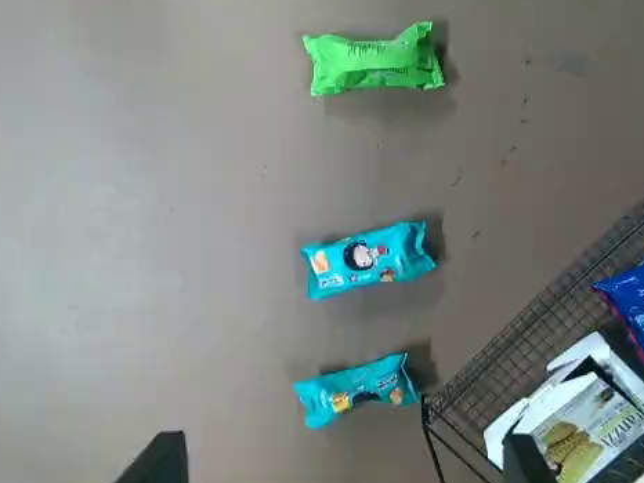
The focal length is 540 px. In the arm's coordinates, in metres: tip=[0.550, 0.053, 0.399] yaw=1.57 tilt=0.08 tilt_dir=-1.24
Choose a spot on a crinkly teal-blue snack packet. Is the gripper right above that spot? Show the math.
Crinkly teal-blue snack packet: pixel (391, 254)
Where the gripper would land: (398, 255)
Gap right in the image ~ -0.007 m
Gap up in the image ~ 0.000 m
Image right, in the arm's axes = (cos(yaw), sin(yaw)) = (cos(1.57), sin(1.57)) = (0.001, 1.000)
Image up, in the arm's axes = (-sin(yaw), cos(yaw)) = (-1.000, 0.001)
Move = gap right * image right + gap up * image up = -0.007 * (0.001, 1.000) + 0.000 * (-1.000, 0.001) = (0.000, -0.007) m
Target = tip + move = (0.550, 0.053) + (0.000, -0.007) = (0.550, 0.046) m
Distance to move = sqrt(0.000**2 + (-0.007)**2) = 0.007 m
Lined up (within 0.02 m)? 0.007 < 0.02, so yes
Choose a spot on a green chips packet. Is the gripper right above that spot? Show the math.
Green chips packet: pixel (402, 61)
Where the gripper would land: (398, 255)
Gap right in the image ~ 0.005 m
Gap up in the image ~ 0.174 m
Image right, in the arm's axes = (cos(yaw), sin(yaw)) = (cos(1.57), sin(1.57)) = (0.001, 1.000)
Image up, in the arm's axes = (-sin(yaw), cos(yaw)) = (-1.000, 0.001)
Move = gap right * image right + gap up * image up = 0.005 * (0.001, 1.000) + 0.174 * (-1.000, 0.001) = (-0.174, 0.005) m
Target = tip + move = (0.550, 0.053) + (-0.174, 0.005) = (0.376, 0.058) m
Distance to move = sqrt((-0.174)**2 + 0.005**2) = 0.174 m
Lined up (within 0.02 m)? 0.174 >= 0.02, so no
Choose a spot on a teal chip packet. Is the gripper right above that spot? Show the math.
Teal chip packet: pixel (332, 393)
Where the gripper would land: (398, 255)
Gap right in the image ~ -0.067 m
Gap up in the image ~ -0.138 m
Image right, in the arm's axes = (cos(yaw), sin(yaw)) = (cos(1.57), sin(1.57)) = (0.001, 1.000)
Image up, in the arm's axes = (-sin(yaw), cos(yaw)) = (-1.000, 0.001)
Move = gap right * image right + gap up * image up = -0.067 * (0.001, 1.000) + (-0.138) * (-1.000, 0.001) = (0.138, -0.067) m
Target = tip + move = (0.550, 0.053) + (0.138, -0.067) = (0.688, -0.014) m
Distance to move = sqrt(0.138**2 + (-0.067)**2) = 0.153 m
Lined up (within 0.02 m)? 0.153 >= 0.02, so no
